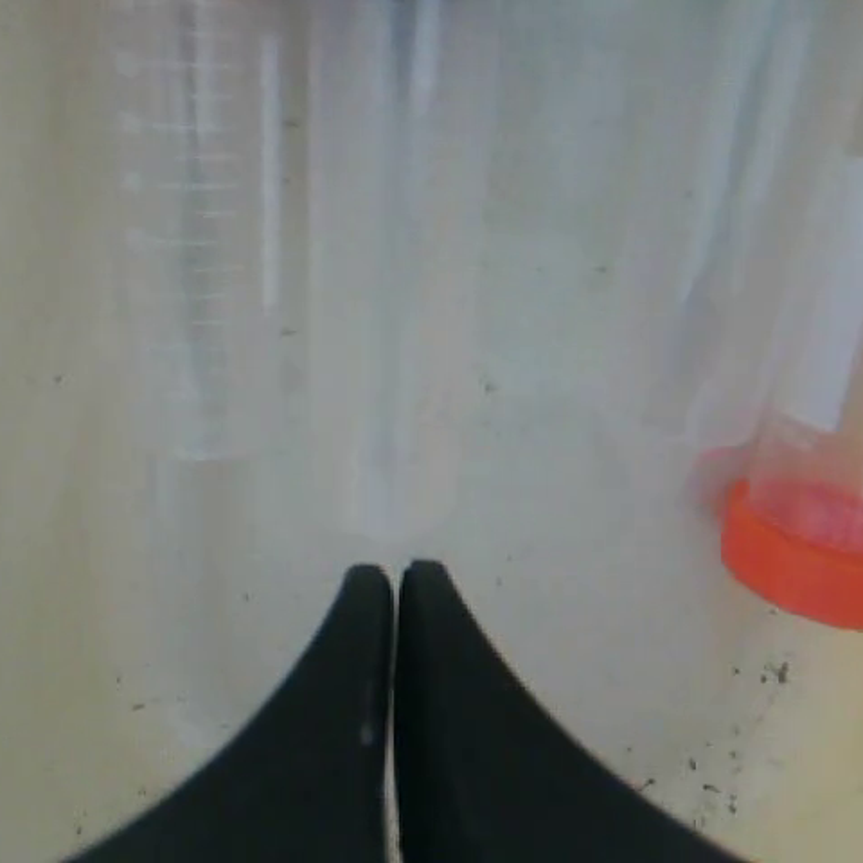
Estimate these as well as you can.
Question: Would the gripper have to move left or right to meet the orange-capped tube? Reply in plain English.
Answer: Right, as far as I can tell.

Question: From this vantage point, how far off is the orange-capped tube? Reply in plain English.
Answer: Roughly 15.1 centimeters.

